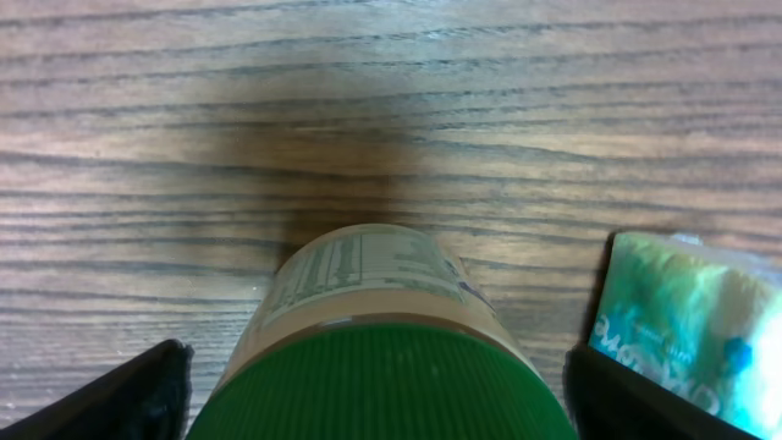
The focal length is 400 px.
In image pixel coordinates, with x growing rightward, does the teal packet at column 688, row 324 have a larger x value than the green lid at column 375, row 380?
yes

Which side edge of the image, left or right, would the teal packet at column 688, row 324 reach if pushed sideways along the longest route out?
left

